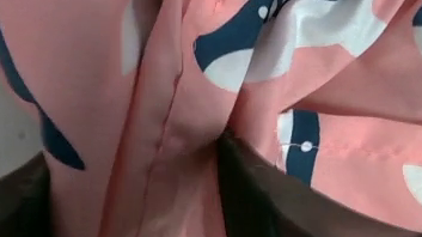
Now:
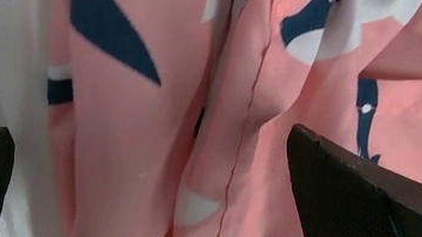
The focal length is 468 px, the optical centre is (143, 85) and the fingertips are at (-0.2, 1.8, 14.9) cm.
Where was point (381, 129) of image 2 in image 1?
[326, 172]
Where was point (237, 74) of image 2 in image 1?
[145, 108]
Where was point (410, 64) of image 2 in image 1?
[364, 102]
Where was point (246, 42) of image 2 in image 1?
[154, 68]
